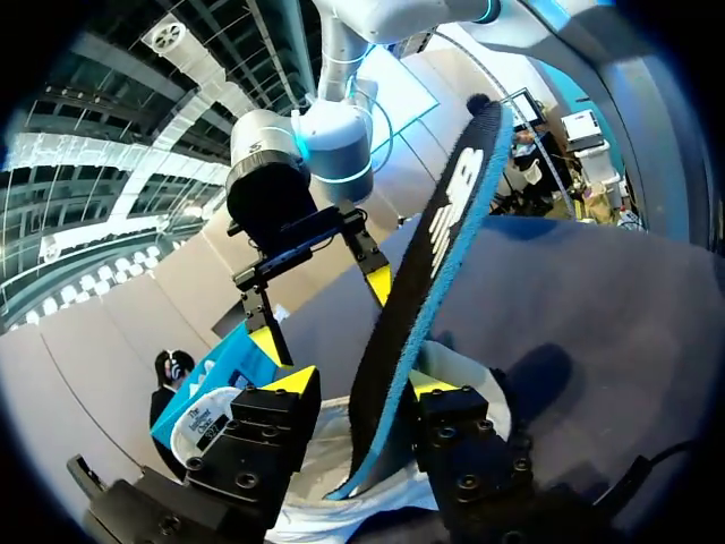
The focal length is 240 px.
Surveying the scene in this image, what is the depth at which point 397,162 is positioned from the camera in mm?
1940

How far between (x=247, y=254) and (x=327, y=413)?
8.411 ft

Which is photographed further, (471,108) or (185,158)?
(185,158)

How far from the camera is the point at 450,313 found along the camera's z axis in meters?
0.317

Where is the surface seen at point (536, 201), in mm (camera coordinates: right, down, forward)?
(1517, -659, 1577)

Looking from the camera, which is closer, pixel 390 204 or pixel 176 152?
pixel 390 204

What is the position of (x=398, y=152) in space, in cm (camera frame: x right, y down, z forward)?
(33.6, -110.7, 189.9)

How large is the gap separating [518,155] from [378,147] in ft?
3.909

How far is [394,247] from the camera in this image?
2.478ft

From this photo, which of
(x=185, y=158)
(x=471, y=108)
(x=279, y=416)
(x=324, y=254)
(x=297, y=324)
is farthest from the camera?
(x=185, y=158)

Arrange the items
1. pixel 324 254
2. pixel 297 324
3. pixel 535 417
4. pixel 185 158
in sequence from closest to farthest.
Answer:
pixel 535 417
pixel 297 324
pixel 324 254
pixel 185 158

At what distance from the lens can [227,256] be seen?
2406mm

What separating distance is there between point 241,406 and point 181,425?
0.102 metres

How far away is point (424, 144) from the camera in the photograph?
71.26 inches

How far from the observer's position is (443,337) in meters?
0.288

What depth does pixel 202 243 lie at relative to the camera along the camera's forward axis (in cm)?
228.6

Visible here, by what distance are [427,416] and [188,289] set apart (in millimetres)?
2701

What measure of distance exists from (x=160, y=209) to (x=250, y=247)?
5.159 m

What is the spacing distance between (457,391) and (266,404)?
0.242 feet

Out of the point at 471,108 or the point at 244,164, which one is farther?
the point at 471,108

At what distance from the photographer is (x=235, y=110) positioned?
12.315ft

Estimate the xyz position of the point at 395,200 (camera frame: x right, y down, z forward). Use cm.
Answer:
(32.2, -70.0, 206.8)

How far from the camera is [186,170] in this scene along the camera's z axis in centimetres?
415.9
